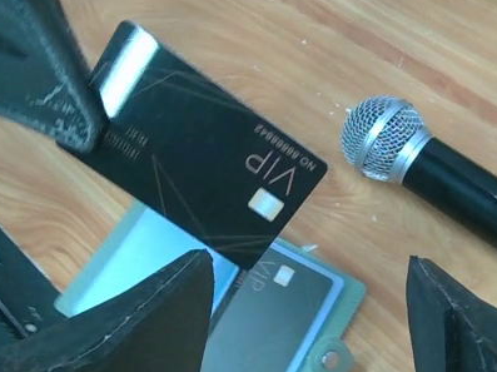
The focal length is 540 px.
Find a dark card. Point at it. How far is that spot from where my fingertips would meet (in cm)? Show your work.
Where the fingertips would meet: at (307, 265), depth ≈ 14.9 cm
Dark card: at (199, 158), depth ≈ 19.0 cm
Forward = object depth - fingertip depth = 19.0 - 14.9 = 4.1 cm
Right of the fingertips ≈ -4.0 cm
Down from the fingertips ≈ -3.3 cm
Straight-line distance = sqrt(forward^2 + right^2 + down^2) = sqrt(4.1^2 + (-4.0)^2 + (-3.3)^2) = 6.6 cm
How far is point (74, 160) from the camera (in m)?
0.372
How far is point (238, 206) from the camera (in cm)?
19.4
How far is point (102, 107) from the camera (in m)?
0.186
